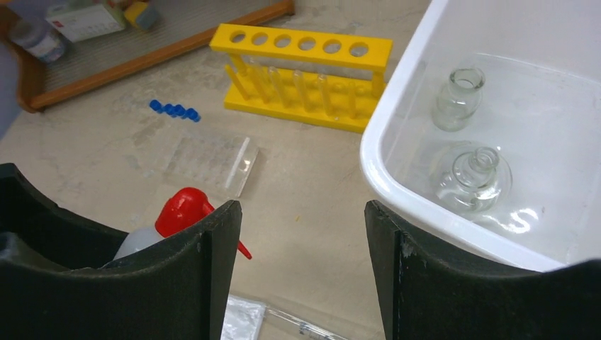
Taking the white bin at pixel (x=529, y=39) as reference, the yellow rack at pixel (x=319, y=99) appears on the left side in the photo.
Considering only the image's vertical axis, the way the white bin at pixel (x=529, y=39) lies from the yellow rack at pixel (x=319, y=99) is up.
